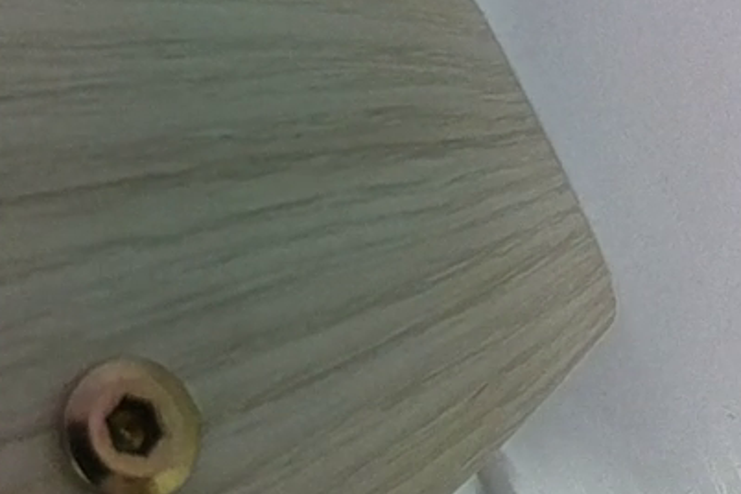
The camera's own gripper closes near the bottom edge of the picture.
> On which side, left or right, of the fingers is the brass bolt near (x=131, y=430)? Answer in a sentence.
Compared with the jaws, the brass bolt near (x=131, y=430) is off to the left.
